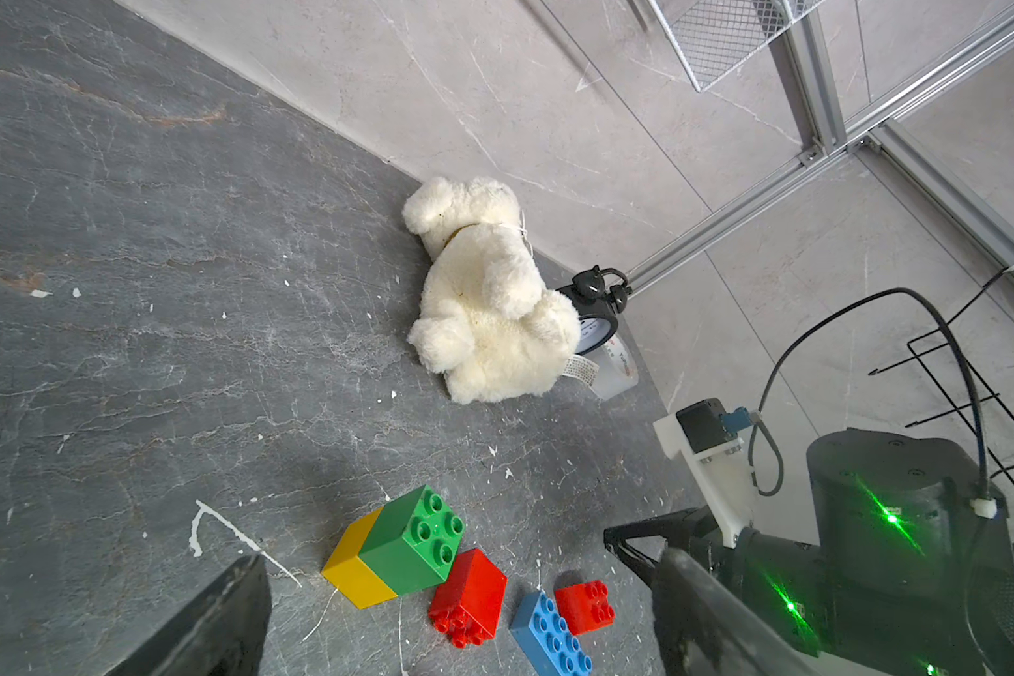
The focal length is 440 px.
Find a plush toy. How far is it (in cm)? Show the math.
Location: (494, 332)
Edges: (419, 188), (527, 393)
Span in the image = sqrt((527 - 419)^2 + (393 - 188)^2) = 232 px
Physical span ≈ 22.1 cm
Depth = focal length * physical span / span in the image = 440 * 22.1 / 232 = 41.9 cm
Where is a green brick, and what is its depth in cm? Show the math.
Location: (407, 553)
Edges: (381, 578), (448, 508)
Span in the image = sqrt((448 - 381)^2 + (578 - 508)^2) = 97 px
Physical span ≈ 4.8 cm
Depth = focal length * physical span / span in the image = 440 * 4.8 / 97 = 21.8 cm
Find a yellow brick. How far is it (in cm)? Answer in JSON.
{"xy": [347, 572], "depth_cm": 24.0}
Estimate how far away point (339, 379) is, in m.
0.325
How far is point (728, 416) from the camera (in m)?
0.317
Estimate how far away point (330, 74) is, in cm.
47.0
